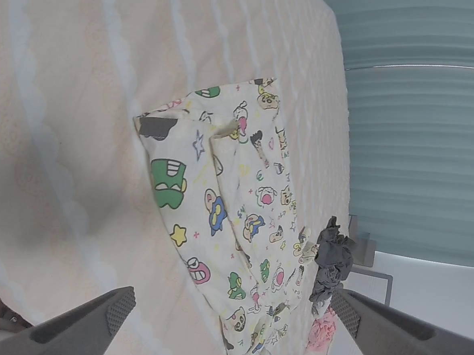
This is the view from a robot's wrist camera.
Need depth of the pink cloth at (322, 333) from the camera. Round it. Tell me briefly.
Estimated at 91 cm.
